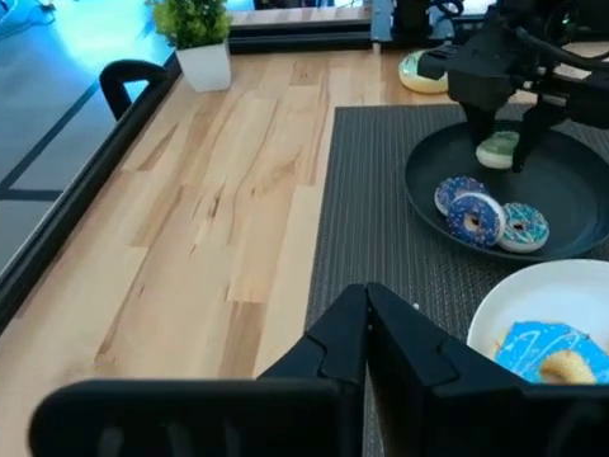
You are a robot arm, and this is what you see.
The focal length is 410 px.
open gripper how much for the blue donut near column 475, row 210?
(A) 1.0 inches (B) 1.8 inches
(B) 1.8 inches
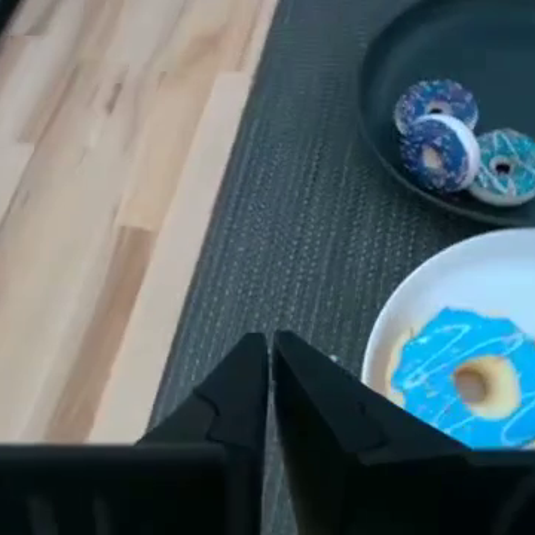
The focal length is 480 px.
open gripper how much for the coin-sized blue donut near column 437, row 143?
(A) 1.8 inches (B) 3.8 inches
(A) 1.8 inches
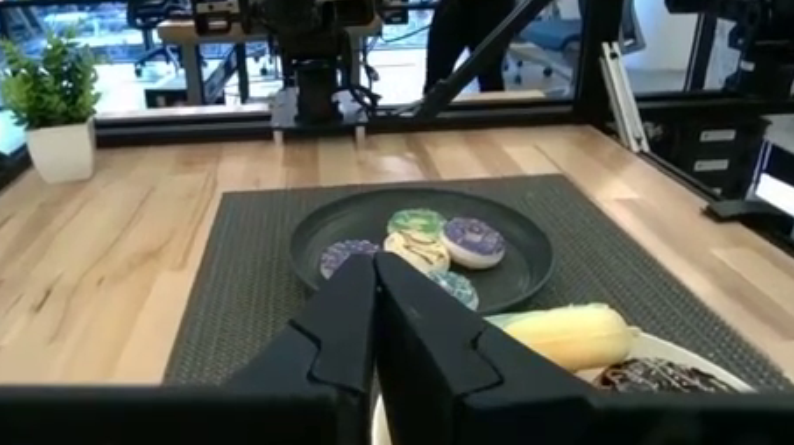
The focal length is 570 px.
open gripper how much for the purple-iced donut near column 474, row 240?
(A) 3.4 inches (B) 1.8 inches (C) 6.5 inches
(B) 1.8 inches
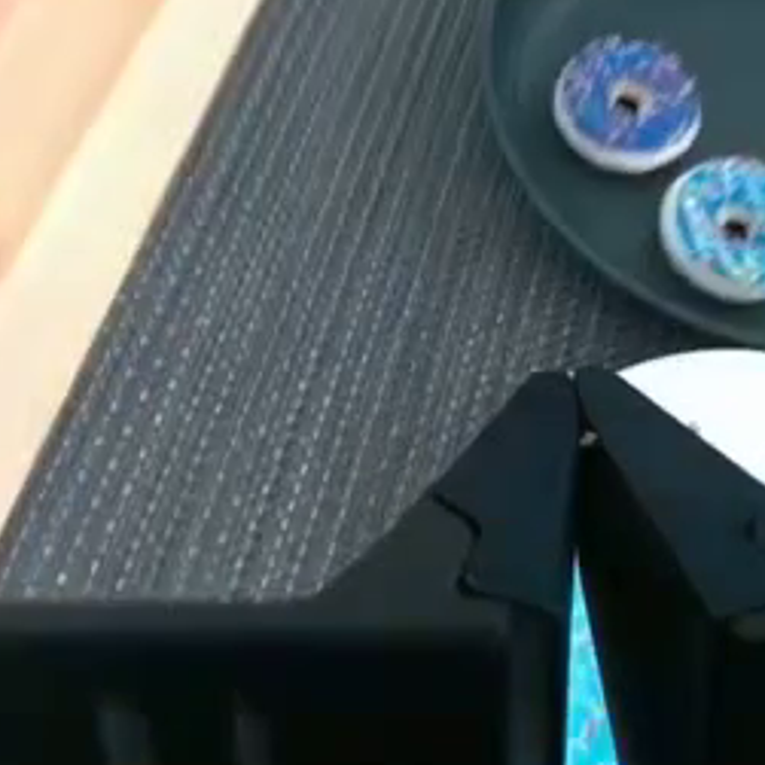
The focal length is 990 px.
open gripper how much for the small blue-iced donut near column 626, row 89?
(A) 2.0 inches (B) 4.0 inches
(A) 2.0 inches
